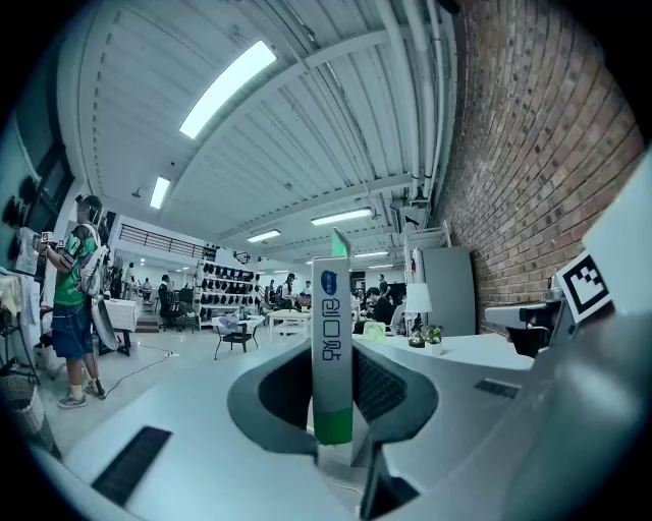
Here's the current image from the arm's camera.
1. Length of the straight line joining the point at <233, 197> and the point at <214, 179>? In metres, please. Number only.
0.58
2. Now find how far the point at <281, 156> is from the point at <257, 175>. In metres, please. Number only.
0.59
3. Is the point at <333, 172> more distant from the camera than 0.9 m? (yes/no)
Yes.
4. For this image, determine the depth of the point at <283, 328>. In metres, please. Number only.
2.08
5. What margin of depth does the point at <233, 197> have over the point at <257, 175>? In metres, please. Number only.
0.49
